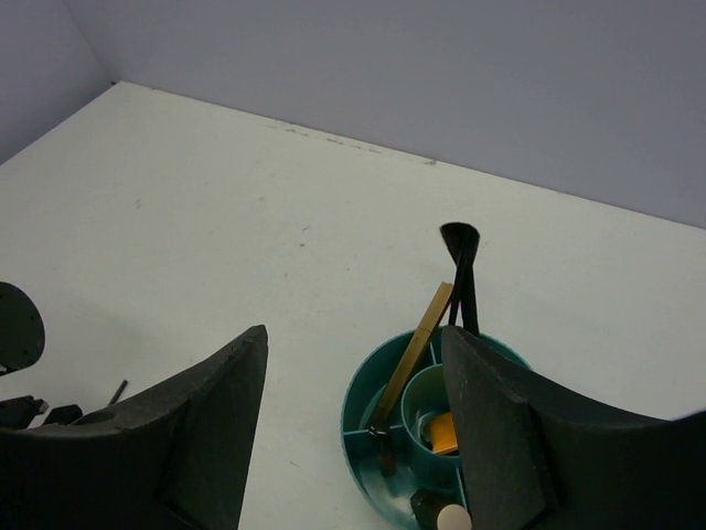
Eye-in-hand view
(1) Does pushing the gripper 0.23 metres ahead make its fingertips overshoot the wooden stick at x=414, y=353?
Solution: yes
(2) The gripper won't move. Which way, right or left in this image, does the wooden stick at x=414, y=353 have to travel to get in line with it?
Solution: left
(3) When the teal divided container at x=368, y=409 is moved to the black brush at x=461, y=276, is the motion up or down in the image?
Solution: up
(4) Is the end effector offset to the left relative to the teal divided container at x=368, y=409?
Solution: yes
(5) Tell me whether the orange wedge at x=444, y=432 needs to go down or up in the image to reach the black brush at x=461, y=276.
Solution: up
